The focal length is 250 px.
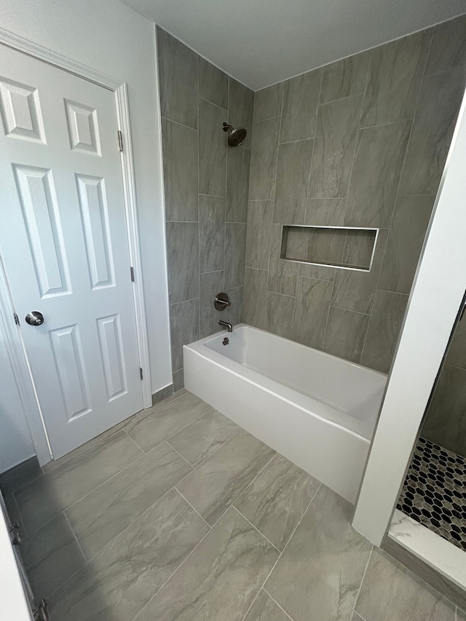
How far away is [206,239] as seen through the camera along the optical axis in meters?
2.00

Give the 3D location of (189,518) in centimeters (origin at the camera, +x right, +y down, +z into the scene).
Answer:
(-22, 104, 125)

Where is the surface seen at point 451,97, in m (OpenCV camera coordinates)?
(1.15, -1.12, 1.32)

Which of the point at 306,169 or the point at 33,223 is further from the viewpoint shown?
the point at 306,169

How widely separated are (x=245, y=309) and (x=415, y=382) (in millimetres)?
1765

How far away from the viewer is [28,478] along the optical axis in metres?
1.42

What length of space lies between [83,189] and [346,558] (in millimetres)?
2196

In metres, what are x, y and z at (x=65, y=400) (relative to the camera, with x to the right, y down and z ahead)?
(-1.00, 0.54, 1.50)

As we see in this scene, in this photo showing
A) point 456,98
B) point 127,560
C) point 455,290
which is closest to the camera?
point 455,290

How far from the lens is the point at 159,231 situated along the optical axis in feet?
5.60

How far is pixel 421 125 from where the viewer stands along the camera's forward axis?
55.6 inches

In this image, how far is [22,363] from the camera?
4.25 feet

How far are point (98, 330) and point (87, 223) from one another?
25.0 inches

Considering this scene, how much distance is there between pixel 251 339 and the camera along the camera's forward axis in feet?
8.18

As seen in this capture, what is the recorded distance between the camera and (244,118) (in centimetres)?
201

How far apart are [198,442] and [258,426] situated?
16.5 inches

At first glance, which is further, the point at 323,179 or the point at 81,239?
the point at 323,179

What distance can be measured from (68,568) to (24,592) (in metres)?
0.87

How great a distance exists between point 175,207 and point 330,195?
3.62ft

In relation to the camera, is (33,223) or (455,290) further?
(33,223)

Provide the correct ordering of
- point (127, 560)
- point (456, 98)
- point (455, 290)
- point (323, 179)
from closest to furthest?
point (455, 290)
point (127, 560)
point (456, 98)
point (323, 179)

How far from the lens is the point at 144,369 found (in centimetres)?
186

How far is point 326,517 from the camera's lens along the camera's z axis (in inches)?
49.9
